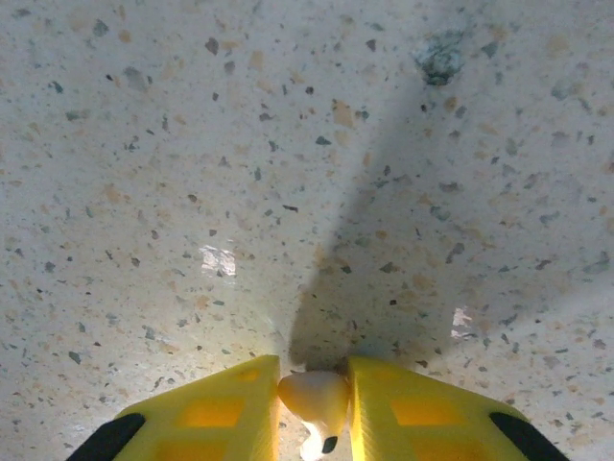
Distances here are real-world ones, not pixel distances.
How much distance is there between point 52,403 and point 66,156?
81mm

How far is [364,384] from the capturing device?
73 mm

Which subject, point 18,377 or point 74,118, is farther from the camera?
point 18,377

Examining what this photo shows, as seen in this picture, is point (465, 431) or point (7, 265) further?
point (7, 265)

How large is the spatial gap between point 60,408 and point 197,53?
0.114 metres

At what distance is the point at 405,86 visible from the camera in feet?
0.216

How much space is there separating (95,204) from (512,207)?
8.8 centimetres

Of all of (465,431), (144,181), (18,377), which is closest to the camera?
(465,431)

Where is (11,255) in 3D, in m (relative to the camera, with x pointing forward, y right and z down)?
(0.094, -0.075, 0.005)

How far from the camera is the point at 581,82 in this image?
6.2cm

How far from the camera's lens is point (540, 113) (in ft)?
0.211

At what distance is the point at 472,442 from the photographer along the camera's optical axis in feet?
0.185

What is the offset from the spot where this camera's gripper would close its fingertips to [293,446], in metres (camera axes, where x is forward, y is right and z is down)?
(0.013, -0.006, 0.026)

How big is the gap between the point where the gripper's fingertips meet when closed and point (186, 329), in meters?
0.034

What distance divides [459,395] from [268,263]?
46 millimetres

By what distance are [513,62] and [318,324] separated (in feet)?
0.212

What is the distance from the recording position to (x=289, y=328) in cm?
9.0

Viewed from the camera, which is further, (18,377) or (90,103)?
(18,377)

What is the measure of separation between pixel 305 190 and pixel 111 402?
0.089m

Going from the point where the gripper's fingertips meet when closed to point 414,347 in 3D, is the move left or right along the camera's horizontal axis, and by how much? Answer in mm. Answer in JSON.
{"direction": "right", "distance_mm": 23}

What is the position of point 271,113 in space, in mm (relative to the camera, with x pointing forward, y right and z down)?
(71, -7, -23)

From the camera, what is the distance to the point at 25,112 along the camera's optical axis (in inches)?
3.09

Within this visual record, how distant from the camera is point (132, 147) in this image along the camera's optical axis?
0.078 meters

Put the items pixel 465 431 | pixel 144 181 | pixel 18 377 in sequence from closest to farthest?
pixel 465 431 < pixel 144 181 < pixel 18 377

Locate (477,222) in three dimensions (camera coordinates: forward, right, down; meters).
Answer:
(0.073, 0.033, -0.002)

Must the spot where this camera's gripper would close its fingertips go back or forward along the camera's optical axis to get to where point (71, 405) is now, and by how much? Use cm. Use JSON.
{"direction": "forward", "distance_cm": 2.1}

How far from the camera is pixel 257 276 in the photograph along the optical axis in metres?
0.086
